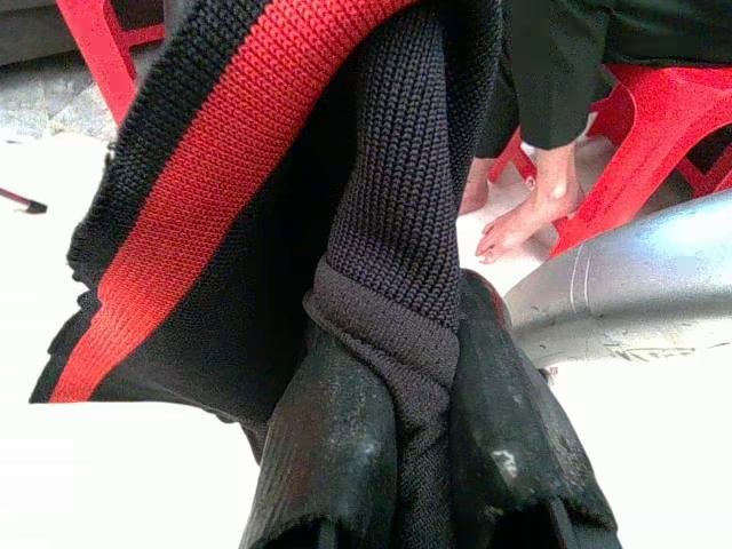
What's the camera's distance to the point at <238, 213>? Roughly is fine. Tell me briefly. Around 3 inches.
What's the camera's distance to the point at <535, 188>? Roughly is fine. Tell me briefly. Around 30 inches.
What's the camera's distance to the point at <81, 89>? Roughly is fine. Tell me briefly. Around 41 inches.
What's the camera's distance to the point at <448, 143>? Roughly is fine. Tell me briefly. Around 3 inches.
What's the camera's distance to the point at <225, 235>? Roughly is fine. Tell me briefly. Around 3 inches.
